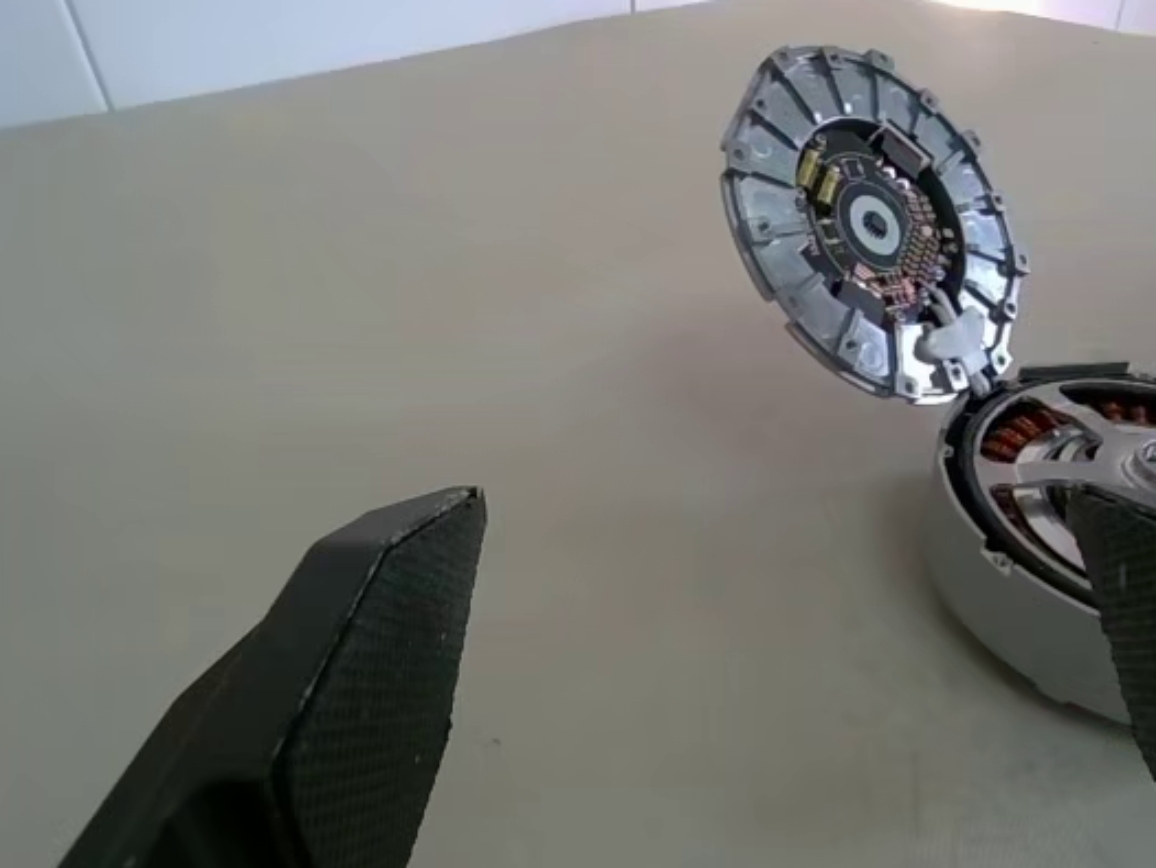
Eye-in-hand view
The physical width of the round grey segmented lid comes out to fifty-six millimetres.
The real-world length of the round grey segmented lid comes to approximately eighty-six millimetres.
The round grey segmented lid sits one hundred ninety-five millimetres from the camera.
